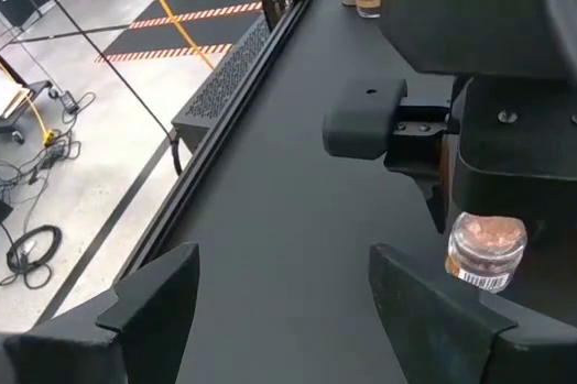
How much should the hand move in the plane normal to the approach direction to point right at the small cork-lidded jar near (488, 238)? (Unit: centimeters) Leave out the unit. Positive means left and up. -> [-13.0, -3.7]
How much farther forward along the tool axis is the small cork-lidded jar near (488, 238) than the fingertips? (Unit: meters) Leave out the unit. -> 0.095
